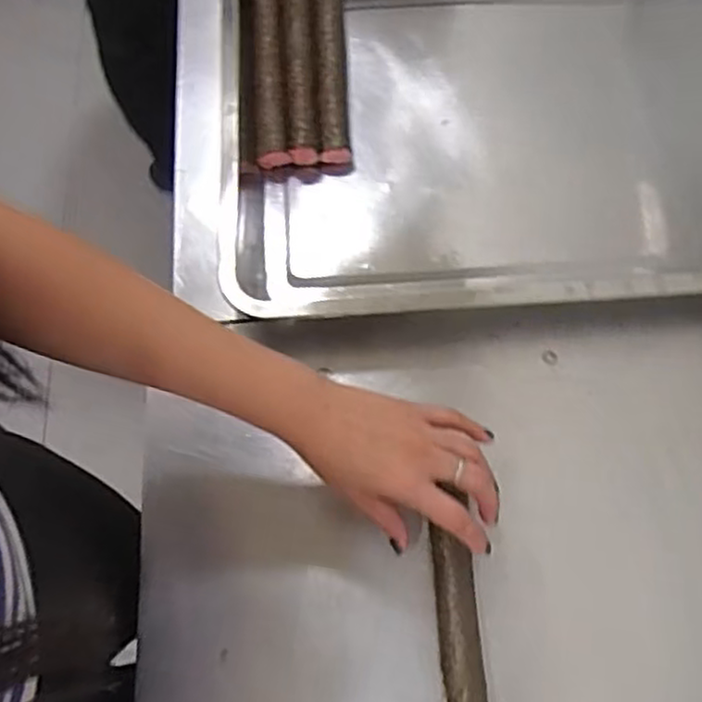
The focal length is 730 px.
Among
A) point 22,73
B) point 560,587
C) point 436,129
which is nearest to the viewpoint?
point 560,587

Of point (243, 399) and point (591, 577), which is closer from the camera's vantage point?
point (243, 399)

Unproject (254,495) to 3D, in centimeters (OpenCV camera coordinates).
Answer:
(-7.1, 10.6, 53.7)

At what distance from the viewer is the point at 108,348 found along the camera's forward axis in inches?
16.80

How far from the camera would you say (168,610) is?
20.35 inches

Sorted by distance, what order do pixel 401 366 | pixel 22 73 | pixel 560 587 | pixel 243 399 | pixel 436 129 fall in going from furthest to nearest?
pixel 22 73 > pixel 436 129 > pixel 401 366 > pixel 560 587 > pixel 243 399

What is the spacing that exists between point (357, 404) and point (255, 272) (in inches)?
7.41

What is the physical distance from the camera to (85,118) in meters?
1.941

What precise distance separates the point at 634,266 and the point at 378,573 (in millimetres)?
305

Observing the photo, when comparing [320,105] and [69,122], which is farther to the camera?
[69,122]

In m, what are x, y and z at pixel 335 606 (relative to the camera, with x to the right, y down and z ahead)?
(-0.011, 0.178, 0.511)

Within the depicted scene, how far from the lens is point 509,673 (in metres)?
0.507

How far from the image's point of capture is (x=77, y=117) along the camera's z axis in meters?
1.946

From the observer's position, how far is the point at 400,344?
58.6 cm

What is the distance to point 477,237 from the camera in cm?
61.4

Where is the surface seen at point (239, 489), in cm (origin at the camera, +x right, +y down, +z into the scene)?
(-8.2, 10.2, 53.9)

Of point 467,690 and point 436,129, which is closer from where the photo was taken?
point 467,690

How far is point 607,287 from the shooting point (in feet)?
1.748

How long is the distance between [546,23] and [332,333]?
0.369 metres

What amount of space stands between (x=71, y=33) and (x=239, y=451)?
1.667m

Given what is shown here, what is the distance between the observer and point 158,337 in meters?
0.427

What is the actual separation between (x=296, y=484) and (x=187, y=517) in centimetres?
8.2

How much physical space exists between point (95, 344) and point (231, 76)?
1.177 ft
